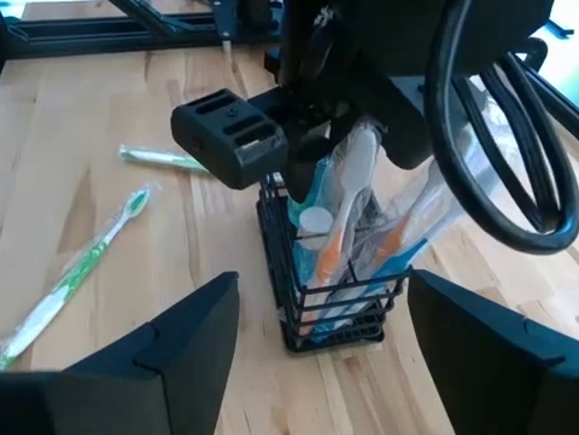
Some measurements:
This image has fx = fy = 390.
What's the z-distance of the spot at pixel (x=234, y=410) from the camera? about 27.6 cm
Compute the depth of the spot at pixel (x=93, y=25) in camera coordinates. about 57.7 cm
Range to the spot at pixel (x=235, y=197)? about 40.6 cm
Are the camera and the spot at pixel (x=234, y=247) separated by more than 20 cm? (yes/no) yes
